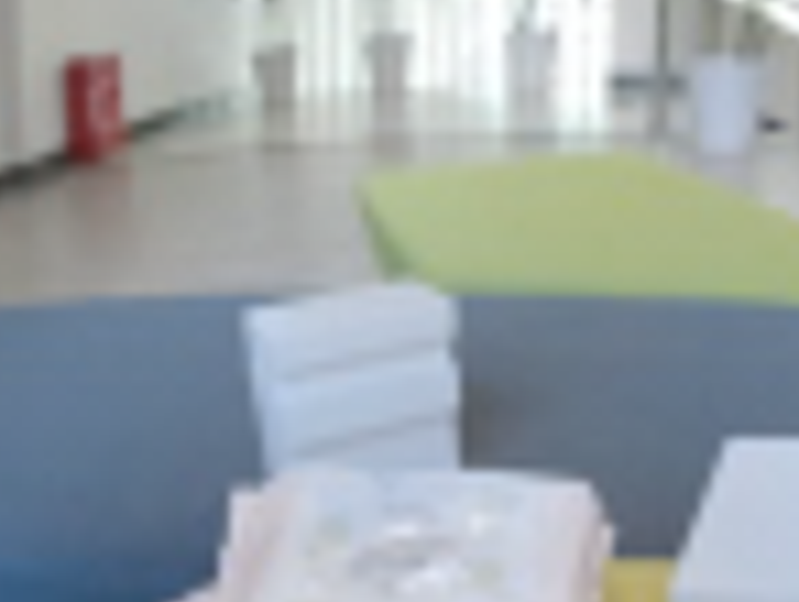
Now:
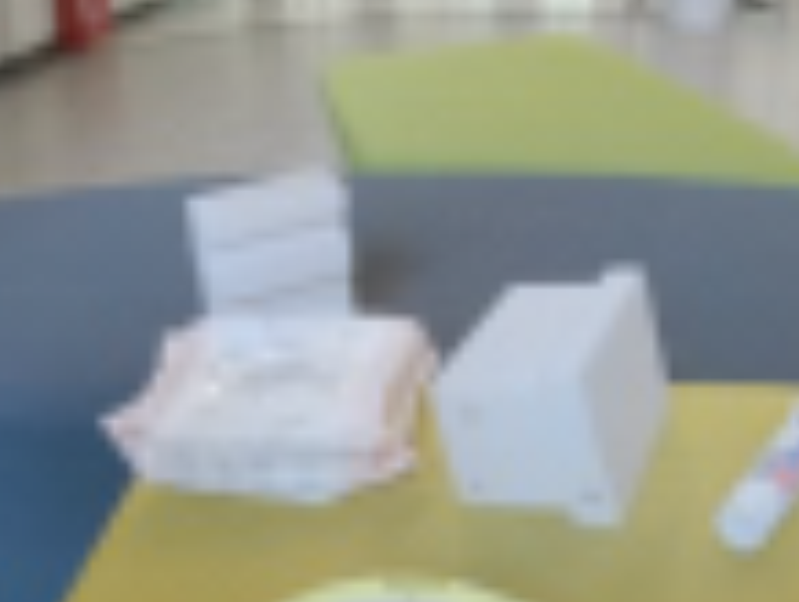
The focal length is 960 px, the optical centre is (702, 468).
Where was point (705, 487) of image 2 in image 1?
out of view
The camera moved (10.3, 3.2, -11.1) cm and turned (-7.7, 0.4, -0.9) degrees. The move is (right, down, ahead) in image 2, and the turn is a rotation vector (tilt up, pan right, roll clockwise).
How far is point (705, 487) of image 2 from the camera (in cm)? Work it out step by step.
Match in image 1: out of view, so can't triangulate
Depth by eye ≈ 44.3 cm
